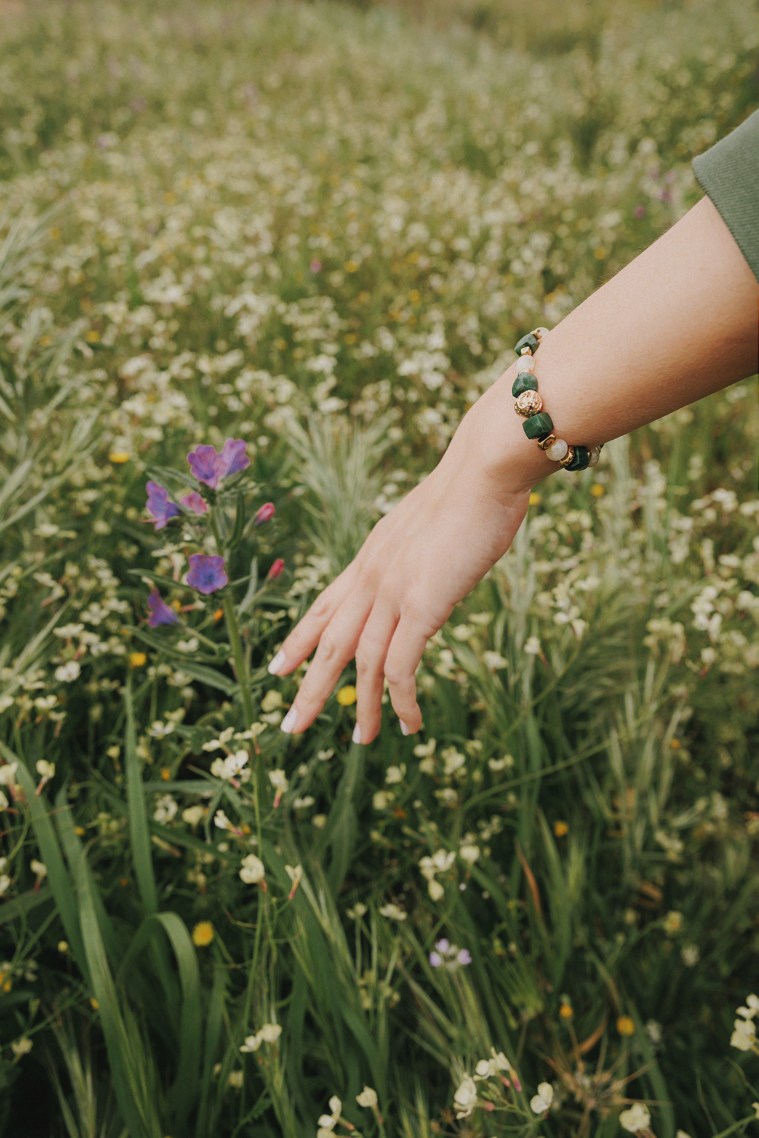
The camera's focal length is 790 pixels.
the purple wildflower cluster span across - 7.5 centimetres
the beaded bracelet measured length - 5.9 centimetres
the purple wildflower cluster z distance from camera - 41.7 centimetres
